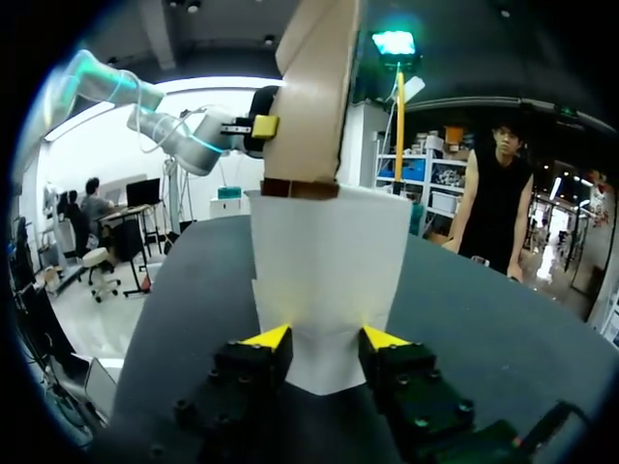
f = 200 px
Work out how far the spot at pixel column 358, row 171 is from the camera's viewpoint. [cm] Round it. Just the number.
345
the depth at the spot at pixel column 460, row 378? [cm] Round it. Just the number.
13
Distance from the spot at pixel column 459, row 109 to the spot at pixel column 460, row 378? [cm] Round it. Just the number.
383
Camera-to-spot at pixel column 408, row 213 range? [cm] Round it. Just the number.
9
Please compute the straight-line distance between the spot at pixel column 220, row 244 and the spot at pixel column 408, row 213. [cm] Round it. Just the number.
43
